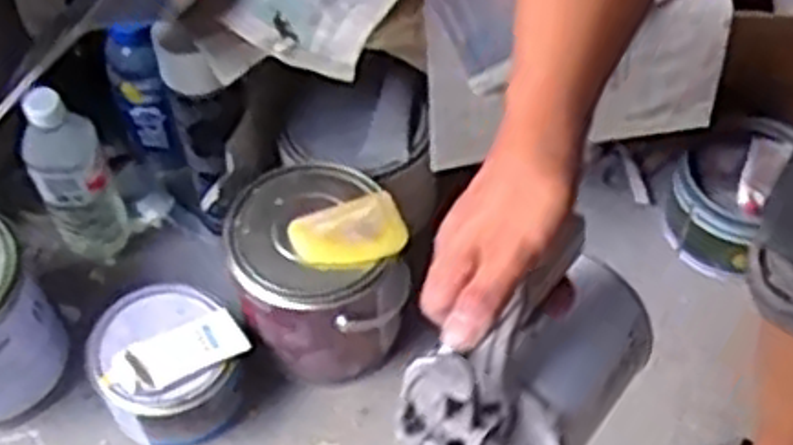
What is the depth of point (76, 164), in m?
1.063
